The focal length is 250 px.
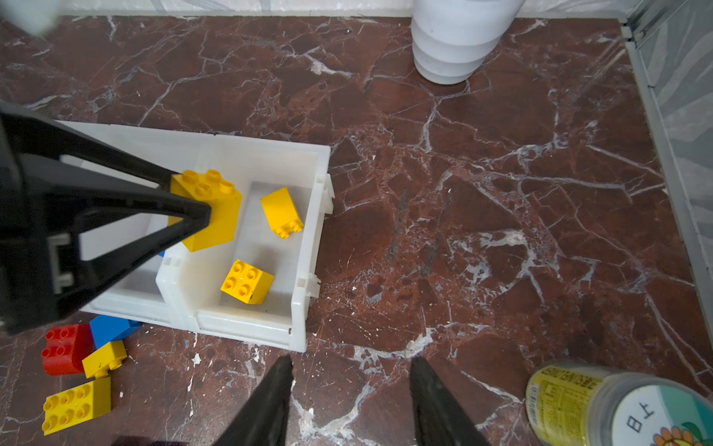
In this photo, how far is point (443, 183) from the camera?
312 millimetres

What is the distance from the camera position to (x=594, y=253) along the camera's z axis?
27.7 cm

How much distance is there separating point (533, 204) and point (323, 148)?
0.254 m

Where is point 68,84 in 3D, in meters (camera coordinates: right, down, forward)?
(-0.448, -0.210, 0.405)

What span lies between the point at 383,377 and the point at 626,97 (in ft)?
1.488

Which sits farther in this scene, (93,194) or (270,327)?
(270,327)

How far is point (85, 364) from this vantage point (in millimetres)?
263

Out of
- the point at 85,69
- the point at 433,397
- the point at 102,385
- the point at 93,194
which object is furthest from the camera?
the point at 85,69

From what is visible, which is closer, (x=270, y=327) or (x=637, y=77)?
(x=270, y=327)

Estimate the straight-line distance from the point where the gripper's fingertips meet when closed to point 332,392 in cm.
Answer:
19.4

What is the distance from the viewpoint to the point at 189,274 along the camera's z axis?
0.749 ft

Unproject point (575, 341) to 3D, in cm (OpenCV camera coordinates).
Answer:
(23.1, 11.0, 25.3)

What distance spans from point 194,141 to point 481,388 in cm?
36.9

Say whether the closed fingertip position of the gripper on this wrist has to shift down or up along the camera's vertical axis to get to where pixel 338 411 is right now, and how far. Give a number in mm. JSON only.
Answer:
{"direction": "down", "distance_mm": 123}

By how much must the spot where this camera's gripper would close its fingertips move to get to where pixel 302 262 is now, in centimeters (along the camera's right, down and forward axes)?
(-3.7, -2.0, 12.1)

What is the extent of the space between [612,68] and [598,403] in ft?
1.331

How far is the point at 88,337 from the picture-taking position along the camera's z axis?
0.917ft

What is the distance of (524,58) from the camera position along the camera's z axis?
35.9 centimetres

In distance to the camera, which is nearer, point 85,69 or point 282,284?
point 282,284

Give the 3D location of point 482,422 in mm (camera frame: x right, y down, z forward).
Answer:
(130, 176, 239)

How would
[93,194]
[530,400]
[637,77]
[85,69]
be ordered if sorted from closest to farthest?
1. [93,194]
2. [530,400]
3. [637,77]
4. [85,69]

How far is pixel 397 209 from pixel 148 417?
13.31 inches

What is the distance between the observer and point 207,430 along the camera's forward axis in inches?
9.91

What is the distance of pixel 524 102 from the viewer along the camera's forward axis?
13.33 inches

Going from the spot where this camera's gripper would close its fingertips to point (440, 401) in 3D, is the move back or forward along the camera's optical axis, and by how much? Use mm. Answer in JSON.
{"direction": "back", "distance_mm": 25}

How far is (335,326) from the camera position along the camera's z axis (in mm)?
272

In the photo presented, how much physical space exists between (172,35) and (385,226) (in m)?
0.466
